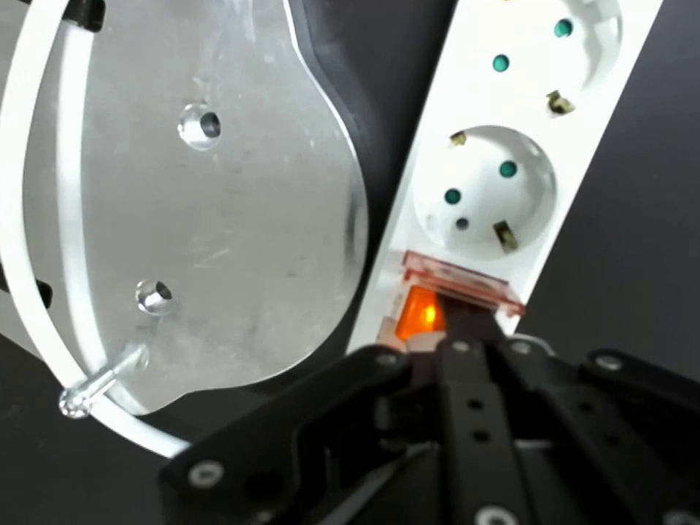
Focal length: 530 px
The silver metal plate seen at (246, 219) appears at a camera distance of 19.9 centimeters.
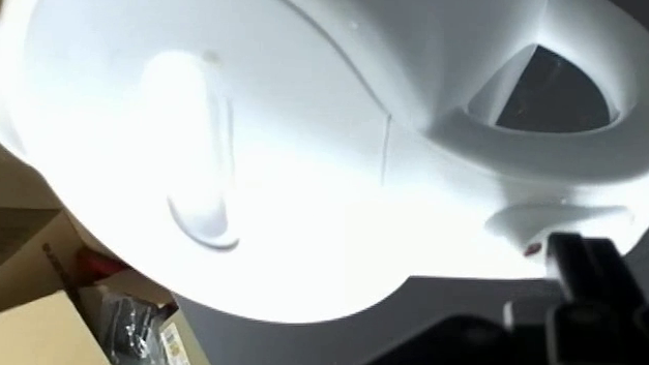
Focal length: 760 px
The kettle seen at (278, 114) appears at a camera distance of 18.0 centimeters.
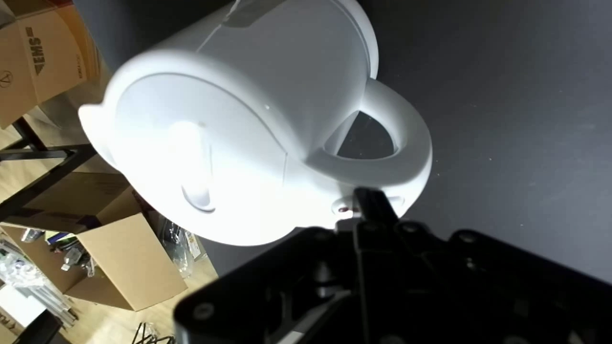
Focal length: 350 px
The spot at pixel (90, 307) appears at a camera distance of 314.6 centimeters.
